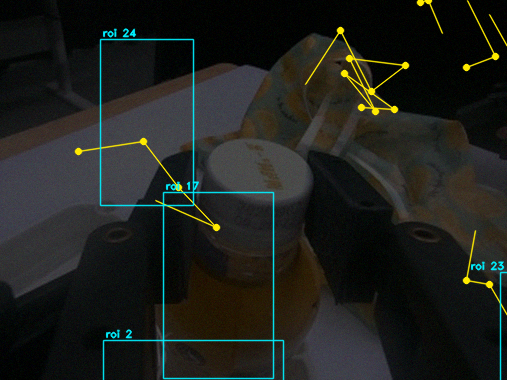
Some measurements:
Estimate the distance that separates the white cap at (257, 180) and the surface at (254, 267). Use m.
0.024 m
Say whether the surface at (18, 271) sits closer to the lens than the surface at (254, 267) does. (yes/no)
No
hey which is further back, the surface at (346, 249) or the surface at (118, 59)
The surface at (118, 59)
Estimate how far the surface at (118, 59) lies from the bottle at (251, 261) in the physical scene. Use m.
2.540 m
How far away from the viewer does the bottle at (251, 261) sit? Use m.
0.094 m
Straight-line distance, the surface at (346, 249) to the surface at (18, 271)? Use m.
0.238 m
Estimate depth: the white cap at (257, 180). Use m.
0.092 m
